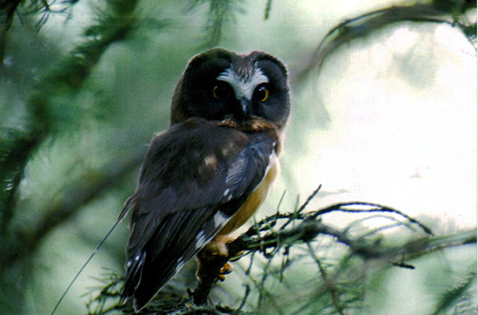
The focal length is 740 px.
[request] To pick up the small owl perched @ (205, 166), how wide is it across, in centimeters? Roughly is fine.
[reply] 8 cm
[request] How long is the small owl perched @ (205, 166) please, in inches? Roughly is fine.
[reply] 7 in
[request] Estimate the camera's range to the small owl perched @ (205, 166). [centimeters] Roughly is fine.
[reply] 46 cm
